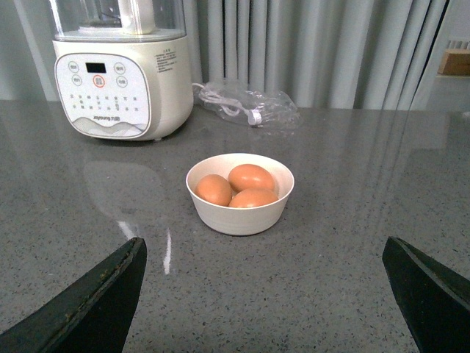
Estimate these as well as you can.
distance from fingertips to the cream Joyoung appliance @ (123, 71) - 41.6 cm
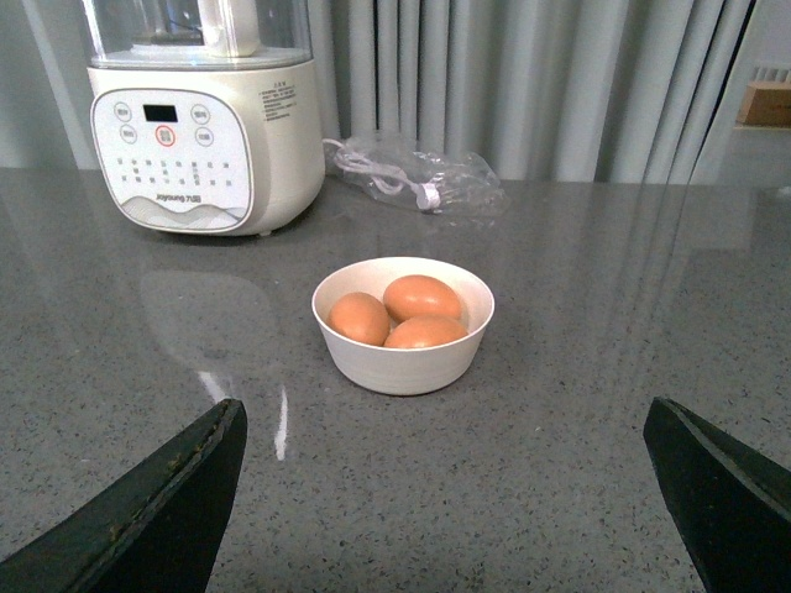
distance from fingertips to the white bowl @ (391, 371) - 19.3 cm
